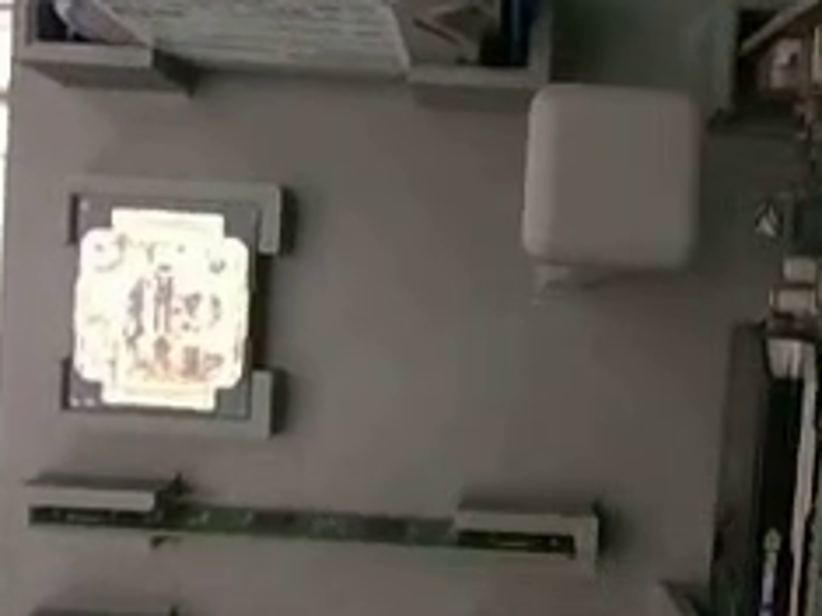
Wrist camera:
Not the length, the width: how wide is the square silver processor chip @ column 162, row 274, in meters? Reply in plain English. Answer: A gripper closing on the square silver processor chip @ column 162, row 274 needs an opening of about 0.044 meters.
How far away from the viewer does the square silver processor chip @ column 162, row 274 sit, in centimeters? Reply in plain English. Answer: The distance from the camera to the square silver processor chip @ column 162, row 274 is 34.7 centimeters.
